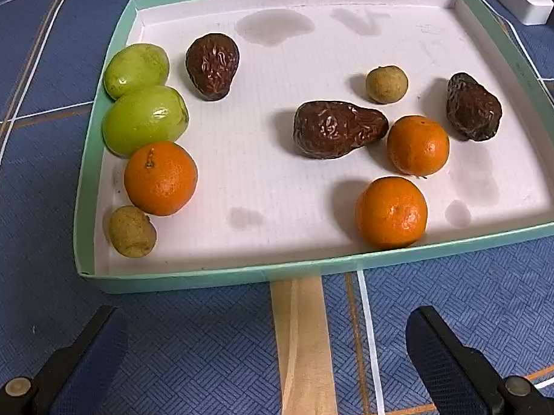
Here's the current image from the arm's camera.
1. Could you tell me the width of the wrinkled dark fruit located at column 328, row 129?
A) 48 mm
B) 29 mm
B
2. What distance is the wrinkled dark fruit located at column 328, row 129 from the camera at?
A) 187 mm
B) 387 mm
A
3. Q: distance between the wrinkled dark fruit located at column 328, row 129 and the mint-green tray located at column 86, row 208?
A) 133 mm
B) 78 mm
A
